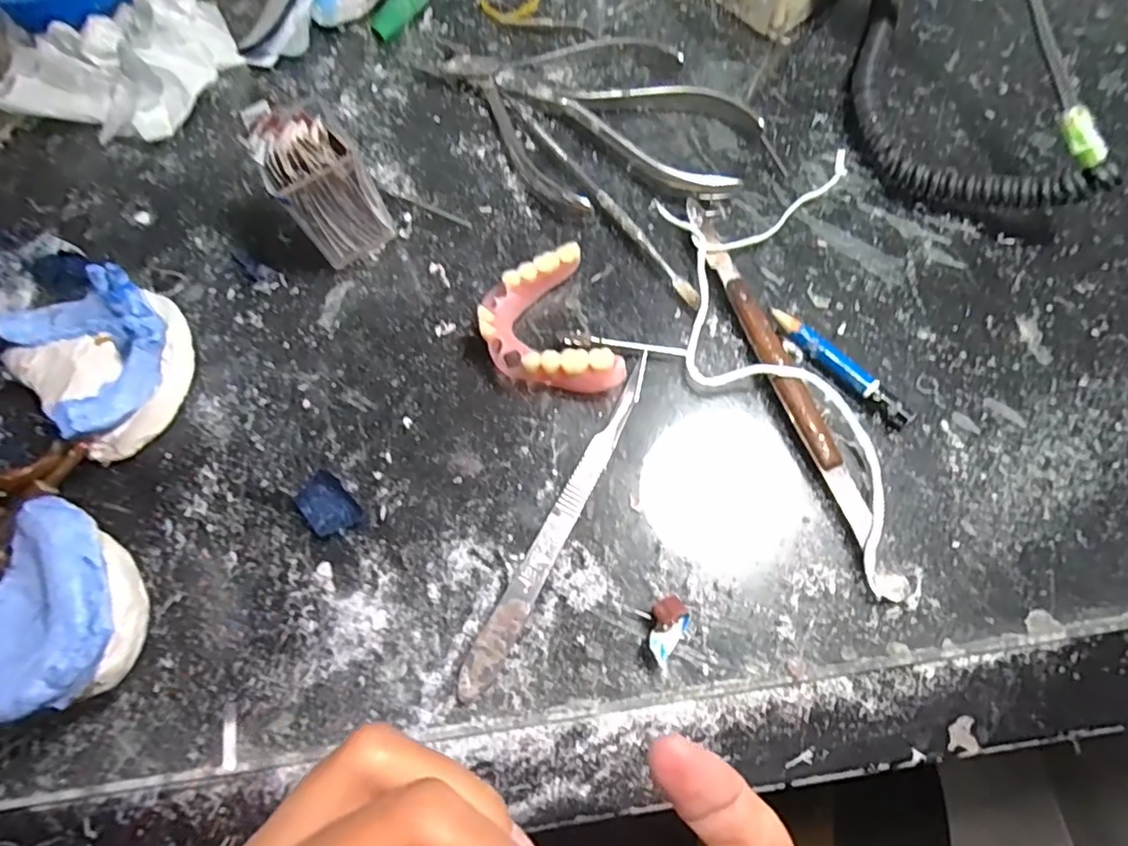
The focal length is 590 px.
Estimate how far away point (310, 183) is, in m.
0.217
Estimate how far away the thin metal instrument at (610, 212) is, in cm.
25.9
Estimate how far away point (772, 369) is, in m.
0.228
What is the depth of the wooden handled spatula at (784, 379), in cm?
23.1
